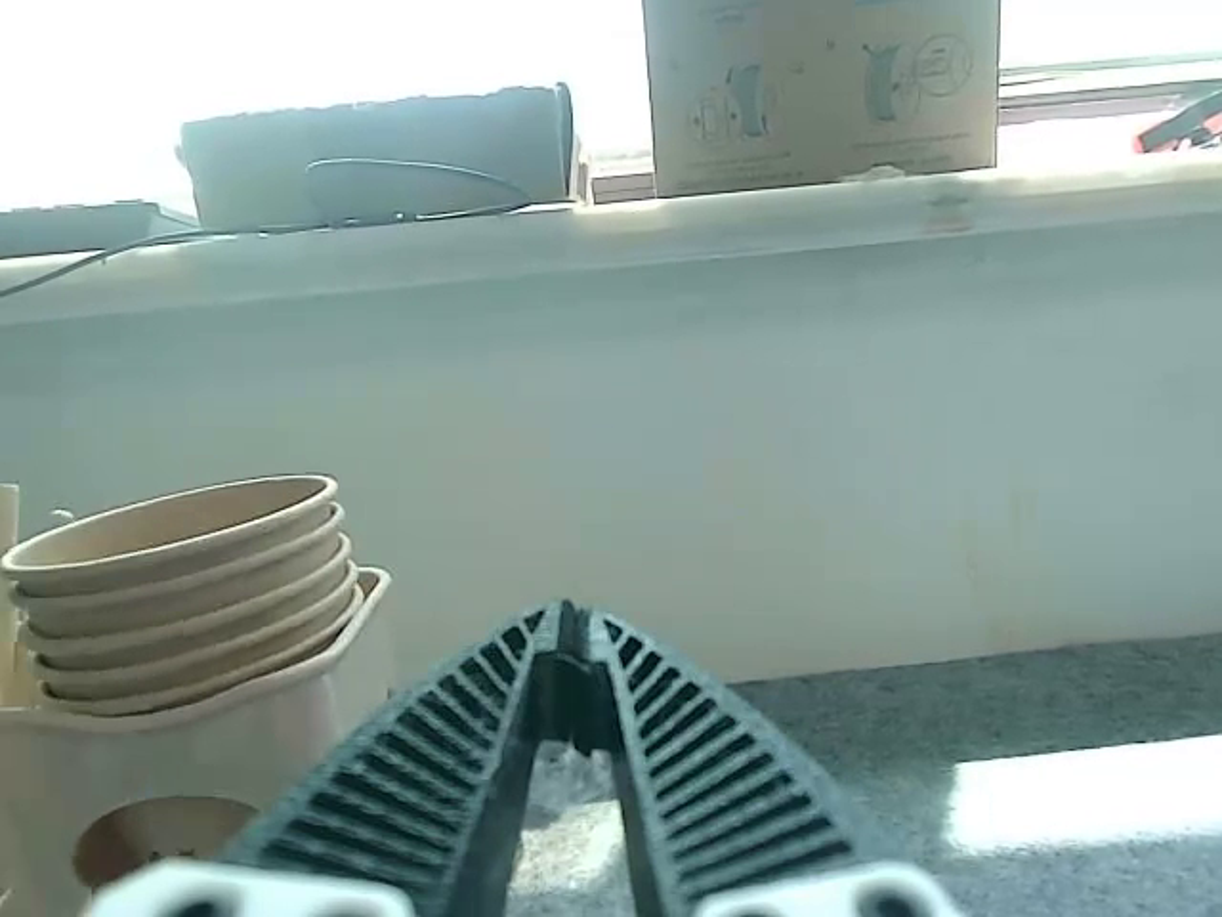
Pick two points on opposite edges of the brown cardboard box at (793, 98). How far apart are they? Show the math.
Actual size ≈ 18.8 cm
Endpoints: (650, 98), (997, 98)
Size in pixels = 997 - 650 = 347 px
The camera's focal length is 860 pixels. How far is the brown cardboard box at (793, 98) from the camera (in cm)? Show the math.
Depth = focal length × actual size / size in pixels = 860 × 18.8 / 347 = 46.6 cm
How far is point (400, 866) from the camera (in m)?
0.081
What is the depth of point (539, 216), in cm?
41.6
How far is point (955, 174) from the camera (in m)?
0.429
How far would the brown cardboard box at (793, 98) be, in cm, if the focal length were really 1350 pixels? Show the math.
Depth = focal length × actual size / size in pixels = 1350 × 18.8 / 347 = 73.1 cm
